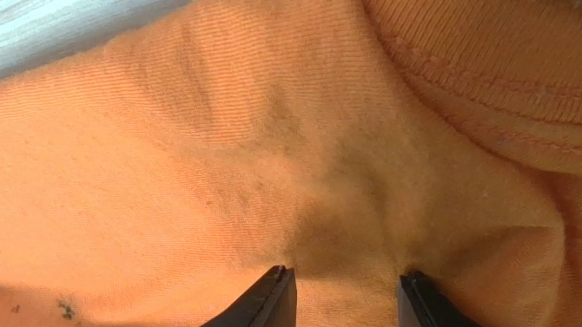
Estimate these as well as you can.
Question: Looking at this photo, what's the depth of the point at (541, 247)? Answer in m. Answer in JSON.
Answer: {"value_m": 0.112}

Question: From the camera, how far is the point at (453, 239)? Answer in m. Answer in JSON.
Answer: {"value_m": 0.121}

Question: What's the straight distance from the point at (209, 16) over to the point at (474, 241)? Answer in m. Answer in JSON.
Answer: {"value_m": 0.073}

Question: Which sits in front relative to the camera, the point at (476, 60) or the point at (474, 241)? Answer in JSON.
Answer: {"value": "point at (476, 60)"}

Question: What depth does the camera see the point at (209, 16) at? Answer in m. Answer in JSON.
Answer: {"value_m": 0.118}

